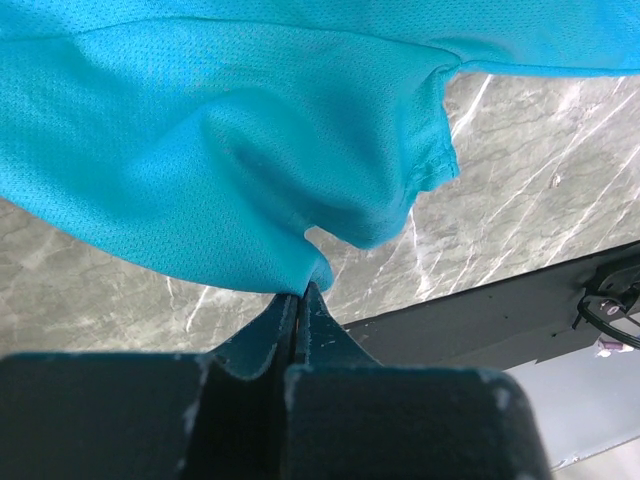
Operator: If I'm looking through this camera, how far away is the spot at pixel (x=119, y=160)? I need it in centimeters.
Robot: 12.5 cm.
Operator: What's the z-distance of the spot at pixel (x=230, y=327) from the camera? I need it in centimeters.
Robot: 21.2 cm.
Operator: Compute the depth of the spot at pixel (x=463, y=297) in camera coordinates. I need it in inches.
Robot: 10.2 in.
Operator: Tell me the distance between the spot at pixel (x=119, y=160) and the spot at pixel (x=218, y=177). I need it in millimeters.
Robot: 32 mm.
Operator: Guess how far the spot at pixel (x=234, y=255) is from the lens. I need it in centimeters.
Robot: 13.3 cm.
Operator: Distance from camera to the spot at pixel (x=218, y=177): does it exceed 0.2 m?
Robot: No.
